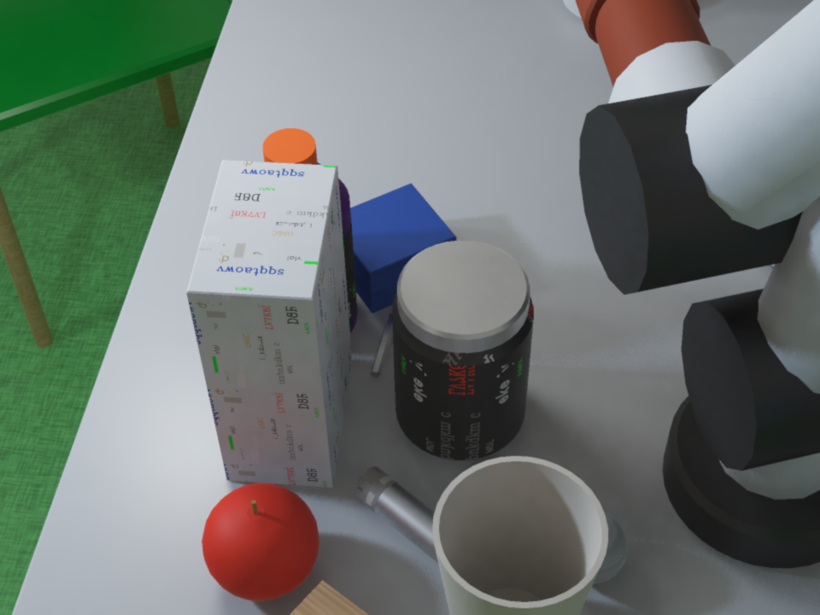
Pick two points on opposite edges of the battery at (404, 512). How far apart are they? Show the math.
Physical span ≈ 2.0 cm
Edges: (393, 526), (416, 498)
Span in the image = √((416 - 393)² + (526 - 498)²) = 36 px
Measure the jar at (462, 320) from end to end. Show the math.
Physical span ≈ 12.9 cm
Edges: (462, 241), (462, 459)
Span in the image = 459 - 241 = 218 px
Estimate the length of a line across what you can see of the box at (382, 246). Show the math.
Physical span ≈ 6.7 cm
Edges: (354, 270), (430, 207)
Span in the image = √((430 - 354)² + (270 - 207)²) = 99 px
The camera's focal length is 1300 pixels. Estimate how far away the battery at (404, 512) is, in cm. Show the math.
Depth = focal length × physical span / span in the image = 1300 × 2.0 / 36 = 72.2 cm
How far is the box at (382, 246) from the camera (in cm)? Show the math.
Depth = focal length × physical span / span in the image = 1300 × 6.7 / 99 = 88.0 cm
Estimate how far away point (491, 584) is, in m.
0.700
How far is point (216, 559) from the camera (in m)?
0.675
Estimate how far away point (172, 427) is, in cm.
78.3
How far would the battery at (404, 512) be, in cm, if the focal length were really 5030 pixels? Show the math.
Depth = focal length × physical span / span in the image = 5030 × 2.0 / 36 = 279.4 cm
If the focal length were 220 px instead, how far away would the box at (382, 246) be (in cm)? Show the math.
Depth = focal length × physical span / span in the image = 220 × 6.7 / 99 = 14.9 cm
